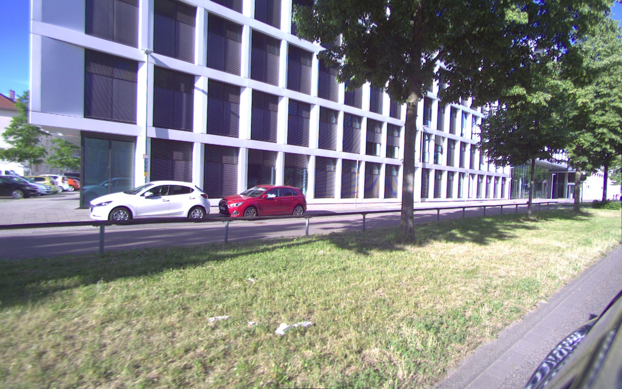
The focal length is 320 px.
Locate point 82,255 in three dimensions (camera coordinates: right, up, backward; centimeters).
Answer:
(-449, -125, -643)

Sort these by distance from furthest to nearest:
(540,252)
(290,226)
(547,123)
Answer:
(547,123) → (290,226) → (540,252)

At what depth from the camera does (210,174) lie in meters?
17.7

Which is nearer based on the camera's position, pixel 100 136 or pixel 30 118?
pixel 30 118

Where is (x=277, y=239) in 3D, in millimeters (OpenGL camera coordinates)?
(-841, -1308, -9065)

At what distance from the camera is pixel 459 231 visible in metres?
10.6

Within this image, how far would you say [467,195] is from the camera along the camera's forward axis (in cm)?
3787

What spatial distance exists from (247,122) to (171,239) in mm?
11308

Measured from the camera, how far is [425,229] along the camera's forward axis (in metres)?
10.9

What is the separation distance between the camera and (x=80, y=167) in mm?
13994

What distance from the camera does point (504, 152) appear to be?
1481cm

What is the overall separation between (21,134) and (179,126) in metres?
19.6

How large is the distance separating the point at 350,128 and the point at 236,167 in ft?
33.4

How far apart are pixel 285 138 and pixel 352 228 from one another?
1019cm

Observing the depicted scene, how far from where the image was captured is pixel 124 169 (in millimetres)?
15092

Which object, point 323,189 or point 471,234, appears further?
point 323,189

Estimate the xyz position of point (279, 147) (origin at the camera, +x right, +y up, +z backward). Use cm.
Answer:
(-173, 262, -2032)

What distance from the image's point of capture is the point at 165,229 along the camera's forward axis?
10.8 m

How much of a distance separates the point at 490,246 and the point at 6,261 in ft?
32.7

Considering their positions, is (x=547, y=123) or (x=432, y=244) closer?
(x=432, y=244)

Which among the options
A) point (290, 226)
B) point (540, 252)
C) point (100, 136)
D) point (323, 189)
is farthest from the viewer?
point (323, 189)

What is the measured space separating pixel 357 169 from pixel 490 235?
1177cm

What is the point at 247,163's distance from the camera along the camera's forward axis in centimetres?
1906
